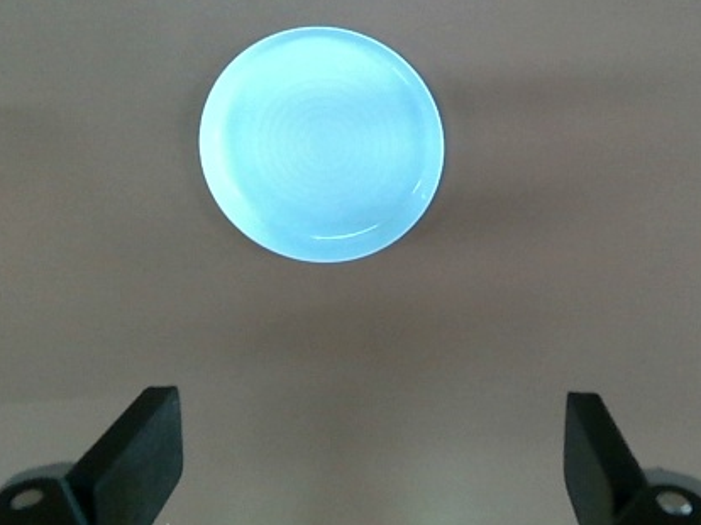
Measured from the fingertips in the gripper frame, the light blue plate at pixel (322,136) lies 6.3 cm left, 4.5 cm up and 35.0 cm forward.
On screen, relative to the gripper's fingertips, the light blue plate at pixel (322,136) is higher.
